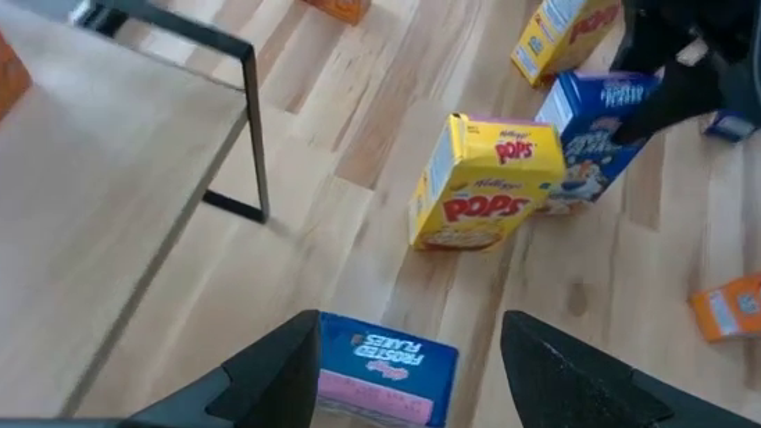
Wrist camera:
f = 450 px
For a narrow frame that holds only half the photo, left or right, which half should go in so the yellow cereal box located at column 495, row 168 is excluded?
left
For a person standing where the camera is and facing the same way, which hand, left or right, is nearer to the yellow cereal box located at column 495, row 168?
right
